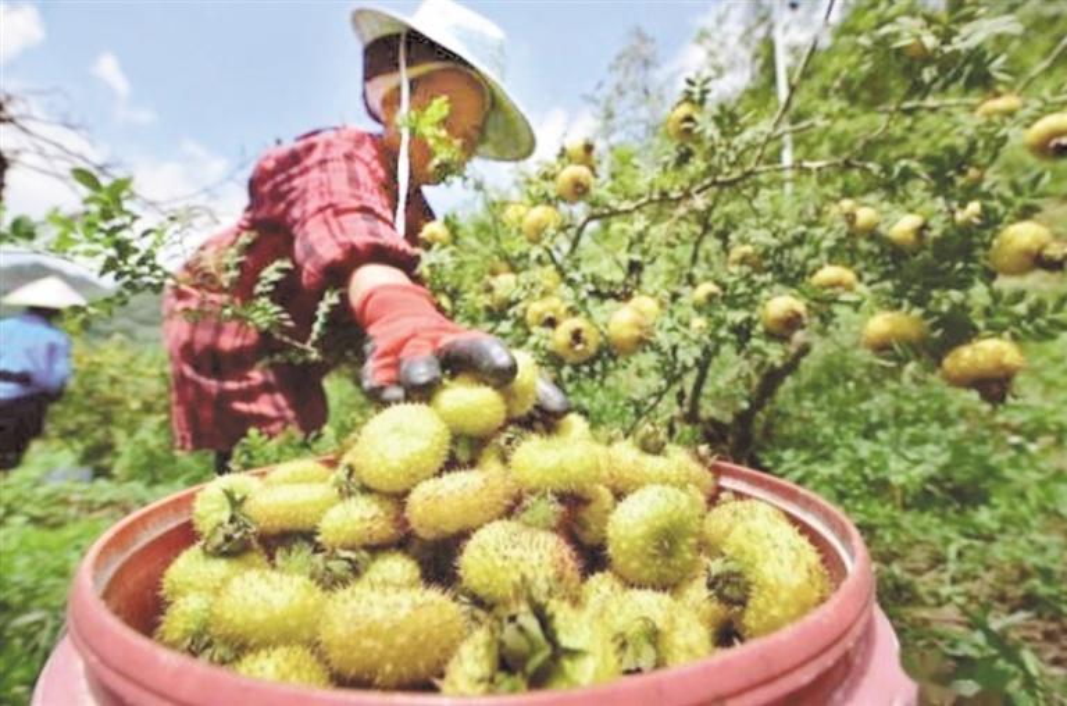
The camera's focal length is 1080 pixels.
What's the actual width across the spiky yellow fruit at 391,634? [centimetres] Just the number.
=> 3.1
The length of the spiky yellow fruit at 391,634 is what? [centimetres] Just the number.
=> 4.4
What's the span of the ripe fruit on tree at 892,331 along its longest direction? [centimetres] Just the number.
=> 3.2
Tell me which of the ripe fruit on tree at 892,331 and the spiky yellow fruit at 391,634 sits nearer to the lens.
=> spiky yellow fruit
